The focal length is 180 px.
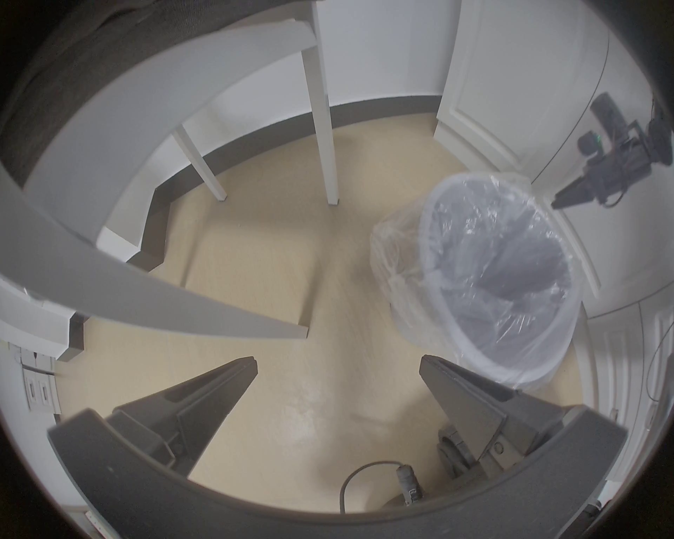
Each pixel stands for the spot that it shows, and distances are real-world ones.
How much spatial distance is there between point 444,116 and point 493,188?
20.36 inches

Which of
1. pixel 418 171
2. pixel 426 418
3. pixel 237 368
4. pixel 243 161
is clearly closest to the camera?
pixel 237 368

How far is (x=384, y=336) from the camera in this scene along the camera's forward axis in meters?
0.340

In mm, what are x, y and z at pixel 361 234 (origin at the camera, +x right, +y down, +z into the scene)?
(58, -85, 426)

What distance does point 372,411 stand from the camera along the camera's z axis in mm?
290

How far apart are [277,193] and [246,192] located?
113mm

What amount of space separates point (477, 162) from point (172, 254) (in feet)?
3.368

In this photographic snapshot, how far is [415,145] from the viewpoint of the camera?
54.9 cm

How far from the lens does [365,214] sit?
44.8cm

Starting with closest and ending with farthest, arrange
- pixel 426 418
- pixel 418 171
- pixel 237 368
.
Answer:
pixel 237 368 < pixel 426 418 < pixel 418 171

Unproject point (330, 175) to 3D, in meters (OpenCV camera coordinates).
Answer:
(-0.014, -0.208, 0.374)

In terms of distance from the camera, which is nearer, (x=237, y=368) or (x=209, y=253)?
(x=237, y=368)

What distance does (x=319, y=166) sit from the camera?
20.78 inches

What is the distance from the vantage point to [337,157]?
539mm

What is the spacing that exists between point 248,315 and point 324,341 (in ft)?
0.736

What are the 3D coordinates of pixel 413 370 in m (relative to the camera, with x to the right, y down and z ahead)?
(0.151, 0.197, 0.312)

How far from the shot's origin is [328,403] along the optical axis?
30.2cm

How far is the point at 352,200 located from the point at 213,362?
52.9cm

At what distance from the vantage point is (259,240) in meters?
0.441

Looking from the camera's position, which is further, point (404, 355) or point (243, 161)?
point (243, 161)

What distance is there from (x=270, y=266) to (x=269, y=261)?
11mm

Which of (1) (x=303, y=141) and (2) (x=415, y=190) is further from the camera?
(1) (x=303, y=141)

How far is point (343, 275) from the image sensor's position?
0.391m
